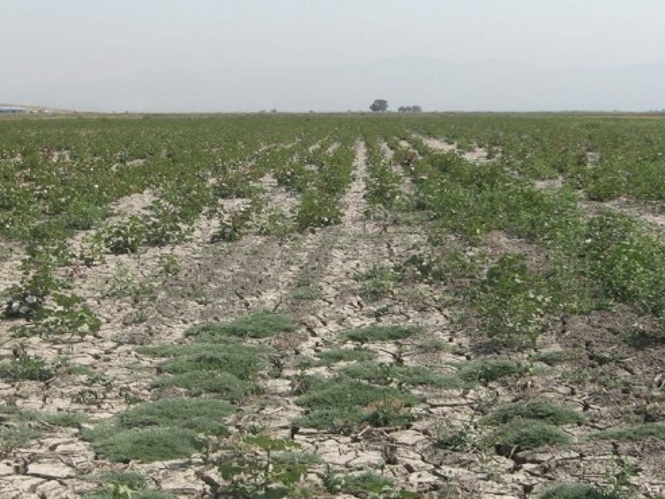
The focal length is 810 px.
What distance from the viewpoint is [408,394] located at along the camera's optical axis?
243 inches

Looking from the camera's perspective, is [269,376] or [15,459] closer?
[15,459]

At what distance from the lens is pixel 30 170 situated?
22.1 m

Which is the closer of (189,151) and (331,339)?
(331,339)

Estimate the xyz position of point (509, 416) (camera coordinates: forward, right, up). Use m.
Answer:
(5.76, 1.25, -1.18)

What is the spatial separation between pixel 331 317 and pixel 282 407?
2536 mm

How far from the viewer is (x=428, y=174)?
2013 cm

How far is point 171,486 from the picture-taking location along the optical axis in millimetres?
4773

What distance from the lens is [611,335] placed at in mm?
7567

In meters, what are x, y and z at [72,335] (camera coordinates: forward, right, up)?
(7.69, -2.47, -0.81)

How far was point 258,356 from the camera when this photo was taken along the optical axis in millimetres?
7112

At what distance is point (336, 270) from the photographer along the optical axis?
10.6 metres

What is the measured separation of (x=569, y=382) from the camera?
254 inches

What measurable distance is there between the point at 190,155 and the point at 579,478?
23.1 metres

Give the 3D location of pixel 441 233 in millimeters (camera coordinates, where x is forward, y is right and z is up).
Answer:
(12266, 1647, 234)

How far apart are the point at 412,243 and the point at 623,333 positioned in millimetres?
5112

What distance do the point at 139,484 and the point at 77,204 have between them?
10.6 m

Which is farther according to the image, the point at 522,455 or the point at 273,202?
the point at 273,202

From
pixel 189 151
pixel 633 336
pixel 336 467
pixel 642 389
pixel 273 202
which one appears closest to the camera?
pixel 336 467

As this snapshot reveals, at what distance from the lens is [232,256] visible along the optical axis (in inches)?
452

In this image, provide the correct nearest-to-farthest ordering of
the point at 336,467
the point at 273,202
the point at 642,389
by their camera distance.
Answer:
1. the point at 336,467
2. the point at 642,389
3. the point at 273,202

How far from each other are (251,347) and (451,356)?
1792mm

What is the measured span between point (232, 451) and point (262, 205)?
10.5 m
